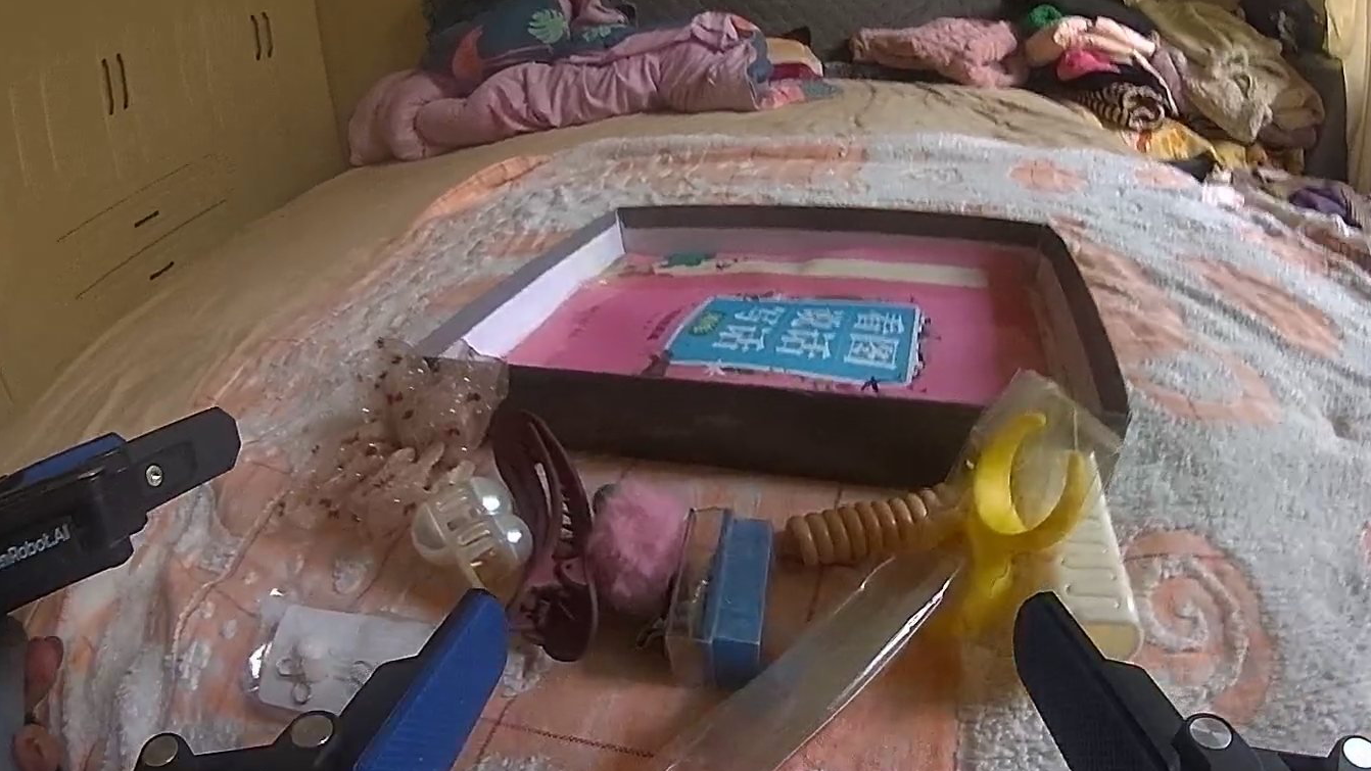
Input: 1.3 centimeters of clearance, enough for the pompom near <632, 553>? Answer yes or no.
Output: no
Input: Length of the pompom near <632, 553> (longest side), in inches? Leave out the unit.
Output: 1.5
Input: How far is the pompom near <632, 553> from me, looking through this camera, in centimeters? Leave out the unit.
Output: 16.8
